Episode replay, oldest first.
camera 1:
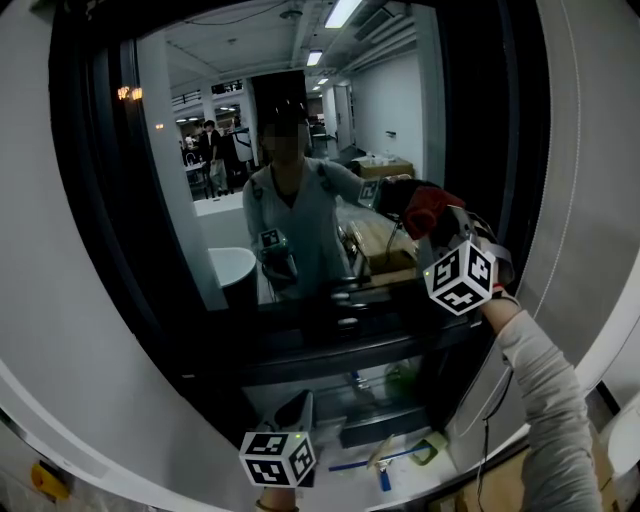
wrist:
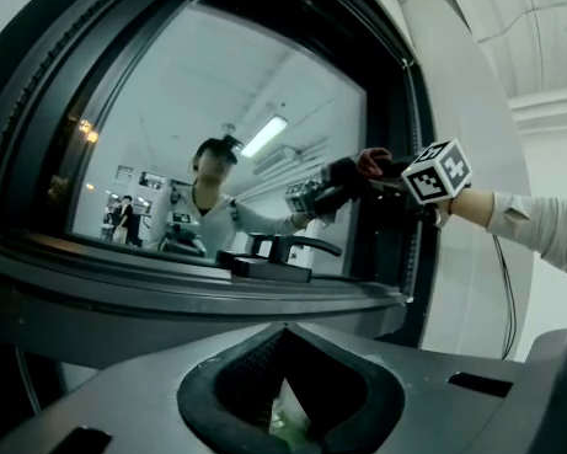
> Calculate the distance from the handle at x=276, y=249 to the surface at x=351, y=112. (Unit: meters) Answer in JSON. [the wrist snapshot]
{"result_m": 0.692}
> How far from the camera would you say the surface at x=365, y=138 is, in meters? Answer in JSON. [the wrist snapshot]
{"result_m": 0.576}
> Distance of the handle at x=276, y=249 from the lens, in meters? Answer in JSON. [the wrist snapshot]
{"result_m": 0.245}
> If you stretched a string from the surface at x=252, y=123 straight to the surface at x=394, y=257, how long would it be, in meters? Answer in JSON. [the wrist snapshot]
{"result_m": 2.611}
